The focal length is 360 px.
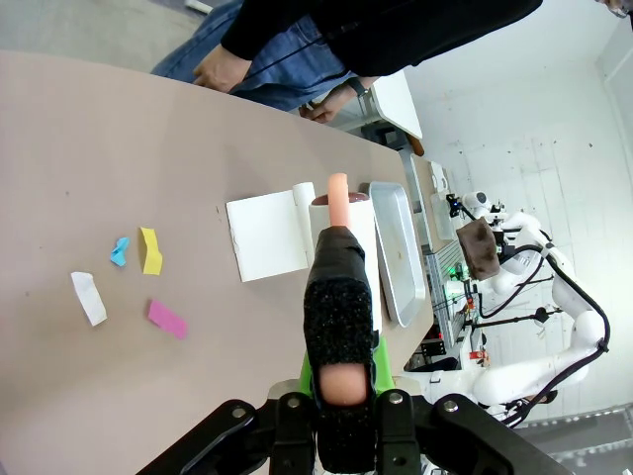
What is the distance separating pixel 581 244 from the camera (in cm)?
289.2

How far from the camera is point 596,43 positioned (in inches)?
88.39

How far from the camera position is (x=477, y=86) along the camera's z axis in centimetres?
327.0

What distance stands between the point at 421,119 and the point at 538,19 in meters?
1.672

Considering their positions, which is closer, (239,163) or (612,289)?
(239,163)

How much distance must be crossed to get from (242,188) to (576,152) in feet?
11.919

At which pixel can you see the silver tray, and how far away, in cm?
[397,258], 93.7 cm

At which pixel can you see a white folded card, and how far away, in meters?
(266, 236), 0.443 meters

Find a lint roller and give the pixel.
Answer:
[342, 210]

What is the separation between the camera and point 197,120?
0.421 metres

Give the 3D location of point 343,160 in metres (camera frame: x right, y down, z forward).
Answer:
(0.059, -0.178, 0.767)

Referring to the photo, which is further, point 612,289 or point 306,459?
point 612,289

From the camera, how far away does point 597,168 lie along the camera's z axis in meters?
2.719

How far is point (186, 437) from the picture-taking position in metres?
0.079

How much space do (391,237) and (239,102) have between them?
562 mm

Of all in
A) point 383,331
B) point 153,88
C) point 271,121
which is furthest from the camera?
point 383,331

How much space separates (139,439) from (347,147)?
2.308 ft

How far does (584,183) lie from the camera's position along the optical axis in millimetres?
2812

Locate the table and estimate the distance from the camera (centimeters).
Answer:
[119, 129], 32.1 centimeters

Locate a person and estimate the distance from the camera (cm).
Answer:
(325, 45), 64.5 cm

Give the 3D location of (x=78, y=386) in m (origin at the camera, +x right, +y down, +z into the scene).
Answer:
(-0.202, 0.122, 0.242)

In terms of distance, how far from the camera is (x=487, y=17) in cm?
50.5
